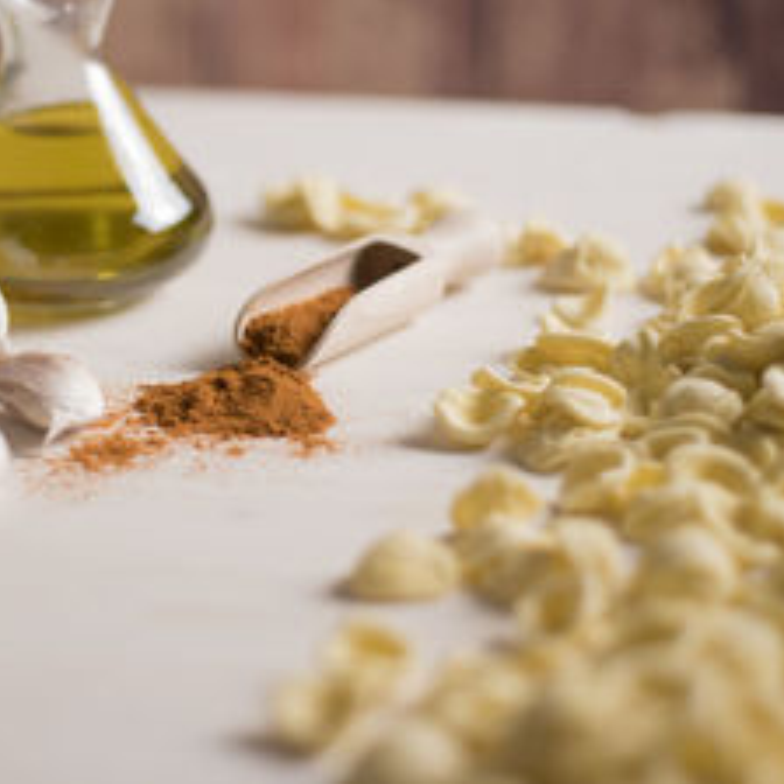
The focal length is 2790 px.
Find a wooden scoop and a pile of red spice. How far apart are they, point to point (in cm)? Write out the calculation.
Wooden scoop: pixel (383, 281), depth: about 76.1 cm
Pile of red spice: pixel (222, 400), depth: about 72.1 cm
Gap across the image: about 5.5 cm
Depth gap = 76.1 - 72.1 = 4.0 cm
Distance = sqrt(gap across the image^2 + depth gap^2) = sqrt(5.5^2 + 4.0^2) = 6.8 cm
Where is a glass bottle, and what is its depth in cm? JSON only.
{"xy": [47, 106], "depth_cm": 77.5}
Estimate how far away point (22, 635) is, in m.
0.612
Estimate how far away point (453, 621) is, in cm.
61.4
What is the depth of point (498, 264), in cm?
83.4
